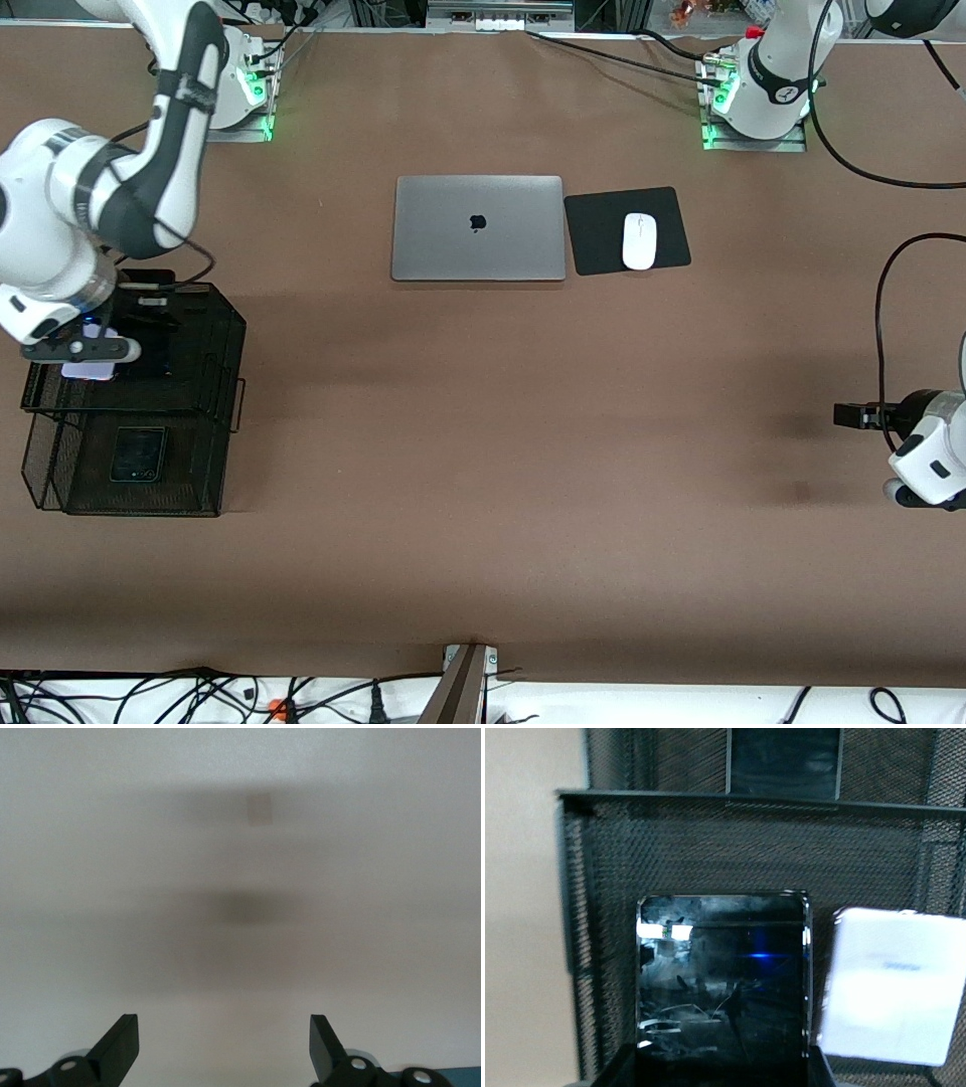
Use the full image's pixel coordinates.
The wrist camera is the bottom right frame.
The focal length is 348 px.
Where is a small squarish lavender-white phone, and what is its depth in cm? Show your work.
Pixel: (897, 987)
Edge pixels: (885, 1061), (907, 910)
Span in the image = sqrt((907 - 885)^2 + (1061 - 910)^2) = 153 px
Actual span: about 8.4 cm
Distance from the camera = focal length * actual span / span in the image = 348 * 8.4 / 153 = 19.1 cm
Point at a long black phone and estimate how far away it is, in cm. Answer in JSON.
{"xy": [722, 977], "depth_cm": 14.4}
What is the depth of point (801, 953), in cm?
14.2
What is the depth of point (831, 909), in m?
0.319
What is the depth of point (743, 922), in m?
0.144
